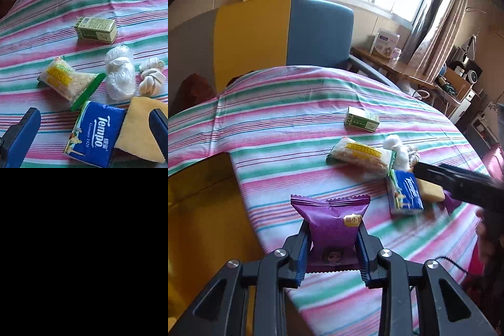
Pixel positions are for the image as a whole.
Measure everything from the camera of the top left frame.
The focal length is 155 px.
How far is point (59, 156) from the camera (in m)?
0.177
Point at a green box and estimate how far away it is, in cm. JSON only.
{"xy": [97, 30], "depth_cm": 25.7}
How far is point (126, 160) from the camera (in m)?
0.157
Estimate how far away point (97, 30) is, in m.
0.256
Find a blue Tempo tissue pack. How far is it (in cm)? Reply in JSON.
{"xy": [95, 138], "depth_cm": 15.8}
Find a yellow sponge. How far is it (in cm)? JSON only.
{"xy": [142, 129], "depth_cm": 14.5}
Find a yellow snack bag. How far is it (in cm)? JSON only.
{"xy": [69, 81], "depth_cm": 19.8}
